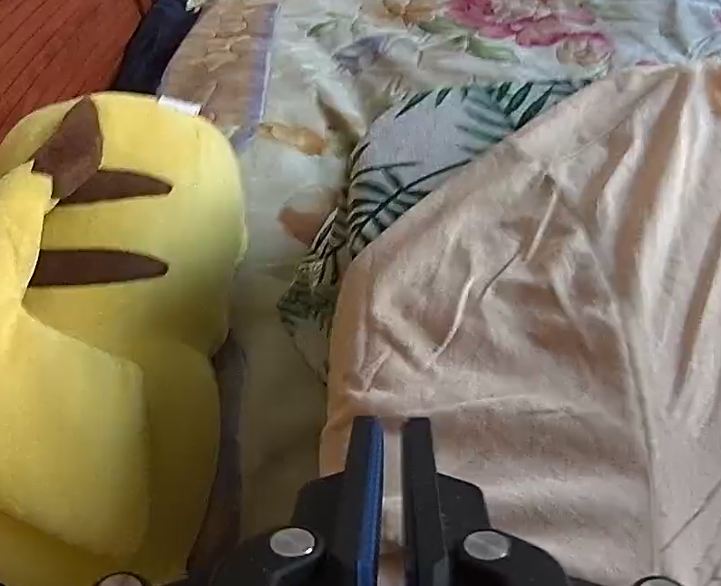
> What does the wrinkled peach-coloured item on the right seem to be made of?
soft fabric
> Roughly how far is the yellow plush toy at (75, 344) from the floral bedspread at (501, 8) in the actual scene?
84.6 cm
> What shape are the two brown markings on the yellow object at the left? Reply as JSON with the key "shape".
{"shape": "tapered stripes"}
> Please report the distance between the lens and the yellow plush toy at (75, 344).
27.3 cm
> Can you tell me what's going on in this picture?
A black gripper points over a flower-patterned bed cover with a yellow plush toy on the left and a wrinkled peach cloth item lying over a leaf-print one on the right.
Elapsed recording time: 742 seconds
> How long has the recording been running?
742 seconds
